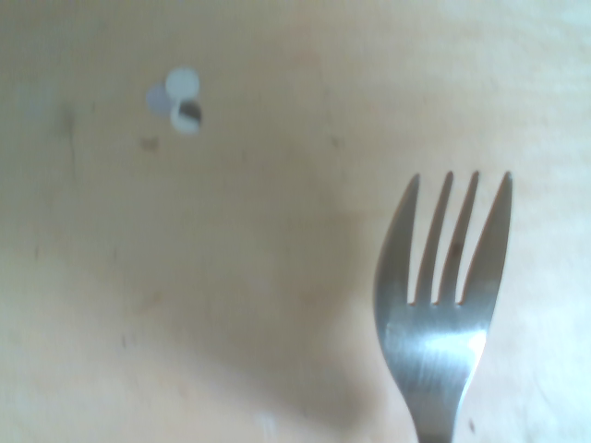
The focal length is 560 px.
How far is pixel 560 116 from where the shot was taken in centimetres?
15.2

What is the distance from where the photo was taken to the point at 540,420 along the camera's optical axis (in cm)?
15.9

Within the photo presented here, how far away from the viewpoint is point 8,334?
0.156 metres

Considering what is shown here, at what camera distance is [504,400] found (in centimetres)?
15.8

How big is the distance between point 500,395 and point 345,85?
96 mm

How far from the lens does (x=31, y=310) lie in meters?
0.156

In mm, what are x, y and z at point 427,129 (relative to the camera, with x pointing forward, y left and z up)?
(153, -35, 24)

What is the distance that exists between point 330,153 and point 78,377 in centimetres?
9.4

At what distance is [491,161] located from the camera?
0.154 meters

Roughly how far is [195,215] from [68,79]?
1.90 inches

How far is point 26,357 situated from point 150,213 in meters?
0.054

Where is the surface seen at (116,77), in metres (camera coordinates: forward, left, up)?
(0.149, 0.047, 0.037)

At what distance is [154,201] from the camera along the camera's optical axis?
15.3 cm

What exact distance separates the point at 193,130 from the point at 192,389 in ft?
0.239

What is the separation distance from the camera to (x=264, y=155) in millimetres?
152

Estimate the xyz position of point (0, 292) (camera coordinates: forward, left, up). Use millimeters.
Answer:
(155, 81, -21)

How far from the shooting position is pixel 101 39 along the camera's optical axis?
147 mm
